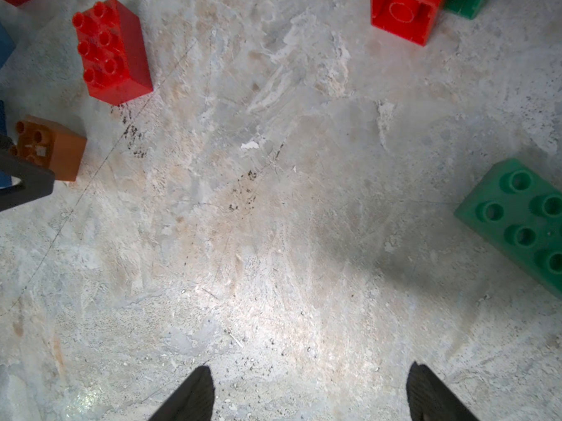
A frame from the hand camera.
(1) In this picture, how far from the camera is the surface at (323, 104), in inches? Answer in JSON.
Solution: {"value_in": 6.5}
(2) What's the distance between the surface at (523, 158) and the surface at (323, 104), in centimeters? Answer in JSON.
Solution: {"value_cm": 10.8}
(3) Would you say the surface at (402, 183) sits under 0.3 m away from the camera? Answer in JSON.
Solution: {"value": true}
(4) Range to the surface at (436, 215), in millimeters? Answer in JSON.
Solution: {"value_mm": 146}
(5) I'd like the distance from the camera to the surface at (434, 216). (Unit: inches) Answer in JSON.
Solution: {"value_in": 5.8}
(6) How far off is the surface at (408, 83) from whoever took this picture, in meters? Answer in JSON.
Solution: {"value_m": 0.151}
